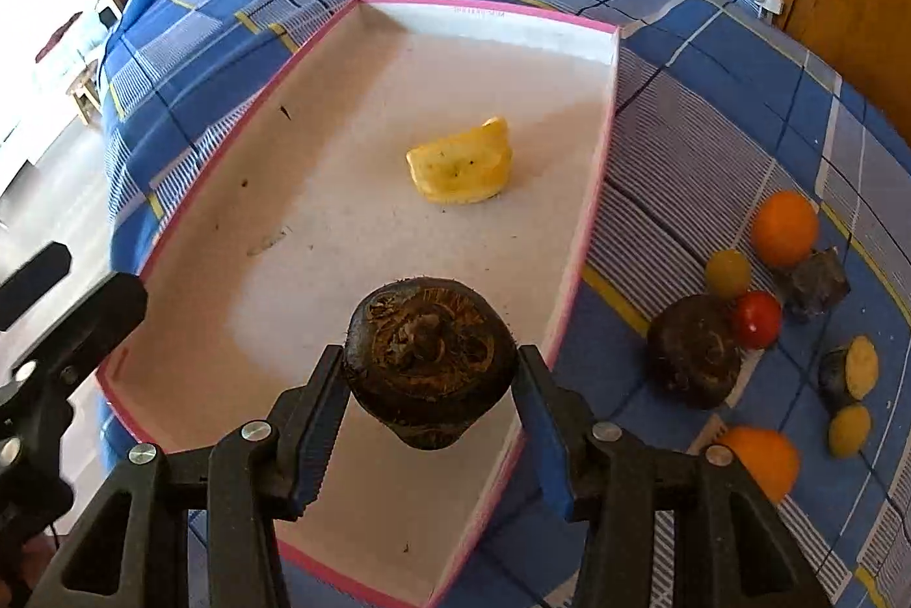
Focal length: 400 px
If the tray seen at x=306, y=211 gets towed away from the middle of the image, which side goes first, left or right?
left
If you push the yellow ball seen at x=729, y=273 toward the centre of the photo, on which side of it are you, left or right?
right
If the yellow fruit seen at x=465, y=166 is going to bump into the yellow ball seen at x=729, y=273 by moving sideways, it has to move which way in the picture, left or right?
right
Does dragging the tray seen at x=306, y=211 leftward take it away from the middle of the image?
yes
